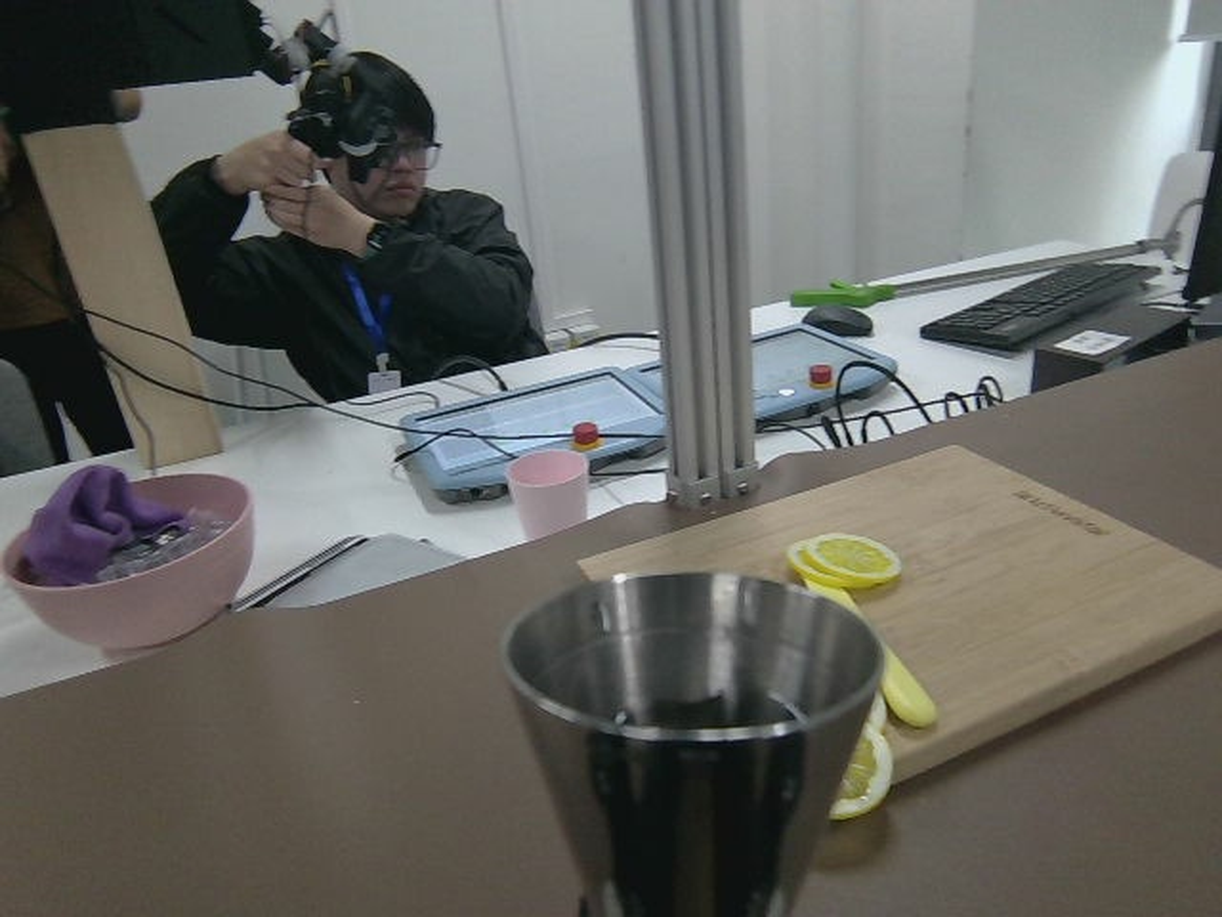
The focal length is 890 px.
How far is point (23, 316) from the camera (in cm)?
131.9
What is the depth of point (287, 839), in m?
0.420
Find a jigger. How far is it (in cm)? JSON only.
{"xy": [646, 749], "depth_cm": 19.3}
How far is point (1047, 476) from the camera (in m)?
0.677
